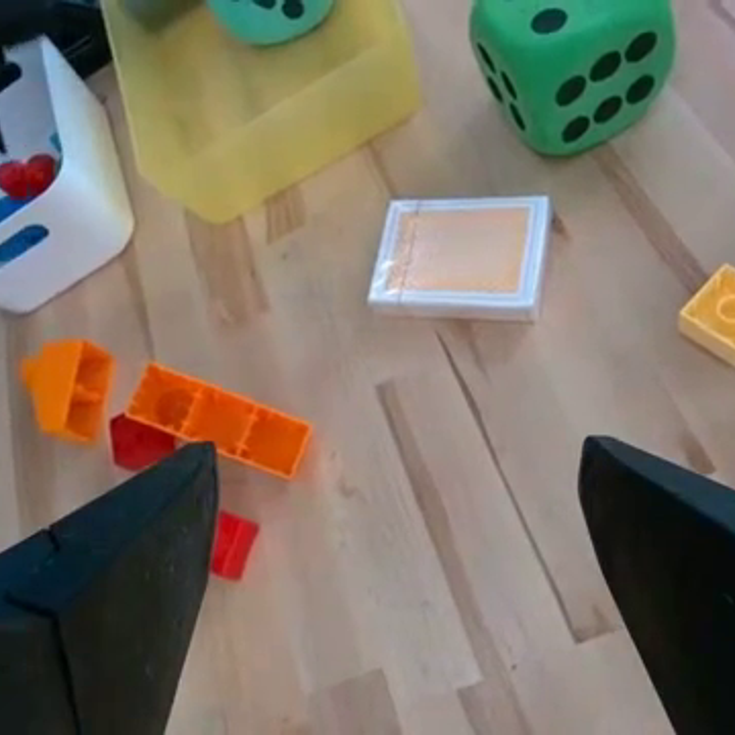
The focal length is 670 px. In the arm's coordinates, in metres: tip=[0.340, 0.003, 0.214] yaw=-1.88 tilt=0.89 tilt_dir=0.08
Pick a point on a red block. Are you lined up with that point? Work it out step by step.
Red block: pixel (237, 529)
Spot straight below the gripper: (591, 601)
Error right in the picture ≈ -0.168 m
Error up in the picture ≈ 0.041 m
Picture right, in the arm's axes = (cos(yaw), sin(yaw)) = (cos(-1.88), sin(-1.88)) = (-0.304, -0.953)
Picture up, in the arm's axes = (-sin(yaw), cos(yaw)) = (0.953, -0.304)
Move = error right × picture right + error up × picture up = -0.168 × (-0.304, -0.953) + 0.041 × (0.953, -0.304) = (0.090, 0.148) m
Goal = tip + move = (0.340, 0.003) + (0.090, 0.148) = (0.430, 0.151) m
Distance to move = √(0.090² + 0.148²) = 0.173 m
Lined up (within 0.02 m)? 0.173 ≥ 0.02, so no
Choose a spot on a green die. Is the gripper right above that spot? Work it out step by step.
Green die: pixel (572, 54)
Spot straight below the gripper: (591, 601)
Error right in the picture ≈ 0.036 m (measured parallel to the ground, though from here the point appears left of the landing spot)
Error up in the picture ≈ 0.236 m
Picture right, in the arm's axes = (cos(yaw), sin(yaw)) = (cos(-1.88), sin(-1.88)) = (-0.304, -0.953)
Picture up, in the arm's axes = (-sin(yaw), cos(yaw)) = (0.953, -0.304)
Move = error right × picture right + error up × picture up = 0.036 × (-0.304, -0.953) + 0.236 × (0.953, -0.304) = (0.214, -0.106) m
Goal = tip + move = (0.340, 0.003) + (0.214, -0.106) = (0.554, -0.103) m
Distance to move = √(0.214² + (-0.106)²) = 0.239 m
Lined up (within 0.02 m)? 0.239 ≥ 0.02, so no
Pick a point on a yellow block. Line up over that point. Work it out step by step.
Yellow block: pixel (731, 315)
Spot straight below the gripper: (591, 601)
Error right in the picture ≈ 0.079 m
Error up in the picture ≈ 0.114 m
Picture right, in the arm's axes = (cos(yaw), sin(yaw)) = (cos(-1.88), sin(-1.88)) = (-0.304, -0.953)
Picture up, in the arm's axes = (-sin(yaw), cos(yaw)) = (0.953, -0.304)
Move = error right × picture right + error up × picture up = 0.079 × (-0.304, -0.953) + 0.114 × (0.953, -0.304) = (0.085, -0.110) m
Goal = tip + move = (0.340, 0.003) + (0.085, -0.110) = (0.425, -0.107) m
Distance to move = √(0.085² + (-0.110)²) = 0.139 m
Lined up before the move (within 0.02 m)? 0.139 ≥ 0.02, so no
